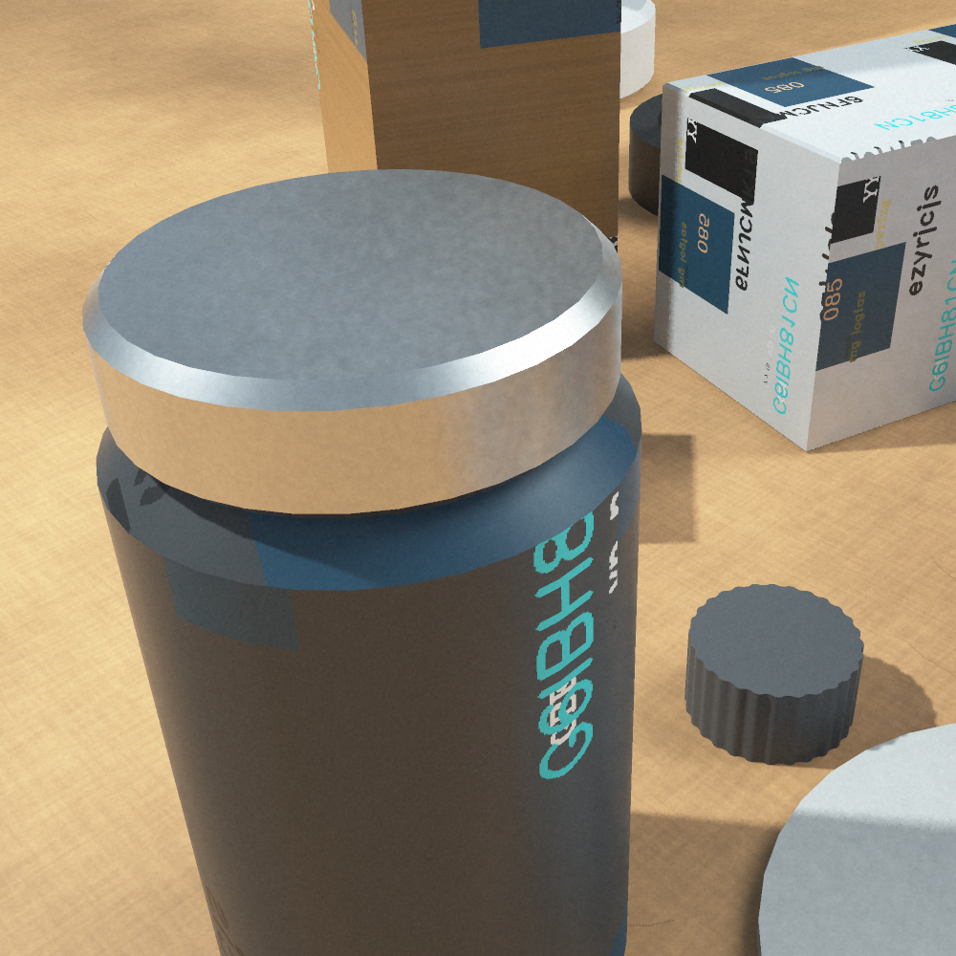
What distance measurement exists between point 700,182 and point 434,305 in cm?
21.0

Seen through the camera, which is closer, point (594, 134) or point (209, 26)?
point (594, 134)

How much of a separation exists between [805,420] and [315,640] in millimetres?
206

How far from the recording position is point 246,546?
11.9cm

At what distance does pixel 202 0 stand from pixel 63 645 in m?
0.582

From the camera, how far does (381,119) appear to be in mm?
301

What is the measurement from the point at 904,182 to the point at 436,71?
0.365 ft

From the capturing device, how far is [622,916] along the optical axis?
0.176 meters

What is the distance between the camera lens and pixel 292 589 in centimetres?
11.7

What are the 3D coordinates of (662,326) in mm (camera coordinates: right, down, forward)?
(52, -42, 349)

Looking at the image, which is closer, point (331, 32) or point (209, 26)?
point (331, 32)

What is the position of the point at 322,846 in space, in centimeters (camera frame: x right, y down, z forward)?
(-1.7, 4.1, 13.8)

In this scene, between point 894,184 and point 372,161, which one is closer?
point 894,184

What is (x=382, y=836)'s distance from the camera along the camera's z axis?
0.135m

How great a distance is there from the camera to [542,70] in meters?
0.305

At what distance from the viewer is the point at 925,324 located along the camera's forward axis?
11.88 inches

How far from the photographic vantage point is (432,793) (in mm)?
133
